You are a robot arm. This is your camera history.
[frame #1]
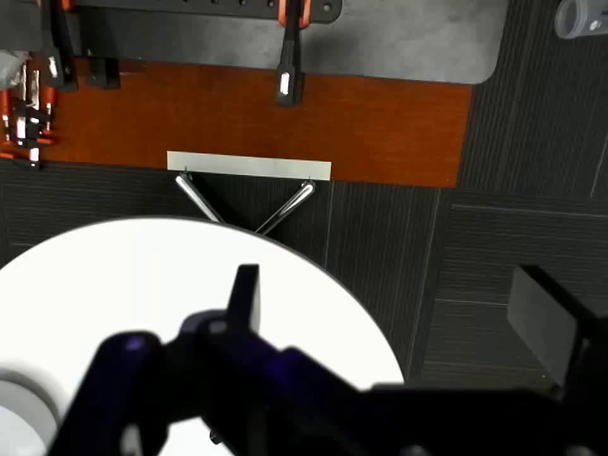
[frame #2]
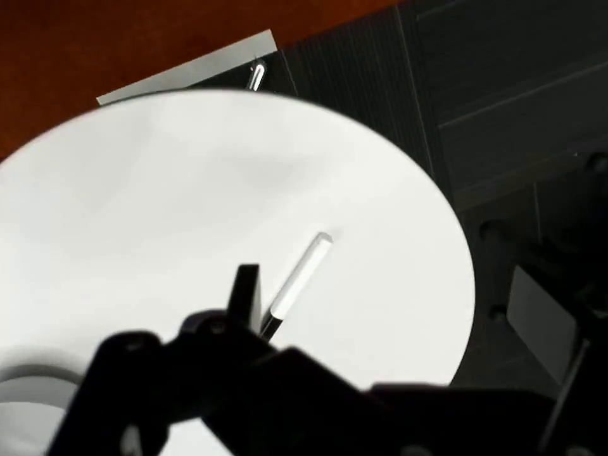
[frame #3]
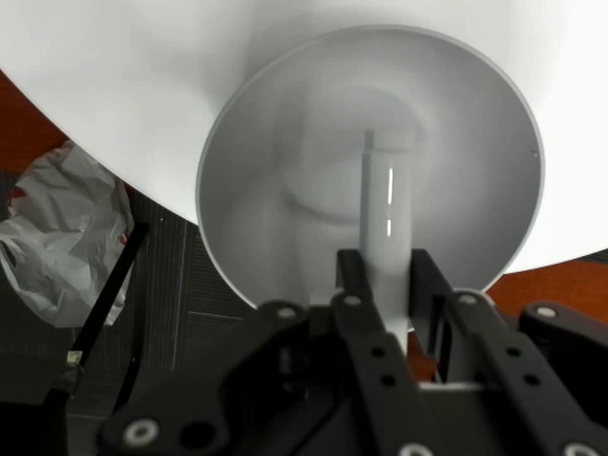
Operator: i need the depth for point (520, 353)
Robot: 9.8cm
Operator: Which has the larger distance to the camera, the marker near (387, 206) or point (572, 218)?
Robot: point (572, 218)
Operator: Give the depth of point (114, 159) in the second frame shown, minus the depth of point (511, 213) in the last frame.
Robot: 19.5cm
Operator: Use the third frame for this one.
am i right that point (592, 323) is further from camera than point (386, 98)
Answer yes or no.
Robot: no
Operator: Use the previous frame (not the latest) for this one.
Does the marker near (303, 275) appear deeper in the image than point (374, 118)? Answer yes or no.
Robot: no
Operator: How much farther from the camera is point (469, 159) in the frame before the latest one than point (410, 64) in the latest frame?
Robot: 118.8cm
